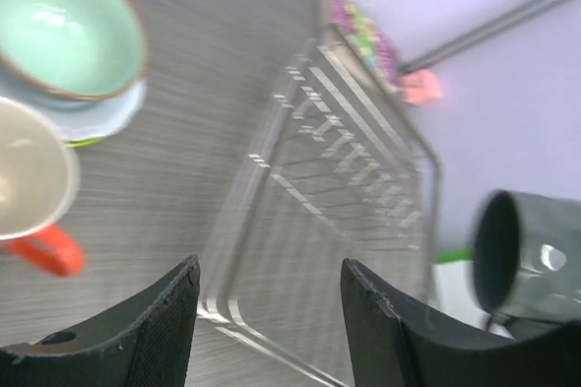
[request] which is closer to the gripper fingertips, the pale mint-green bowl at column 70, row 33 or the orange handled mug at column 22, row 169?
Options: the pale mint-green bowl | the orange handled mug
[reply] the orange handled mug
[request] Horizontally, is the gripper to the left or right of the grey metallic mug at column 534, row 262 in the frame?
Options: left | right
[reply] left
[request] To head to the orange handled mug at column 22, row 169, should the grey metallic mug at column 534, row 262 move down or up in the image?
Options: up | down
[reply] up
[request] Is 0.07 m forward too short, in the sense that the gripper's fingertips would stop short of the grey metallic mug at column 534, row 262?
Options: Yes | No
[reply] No
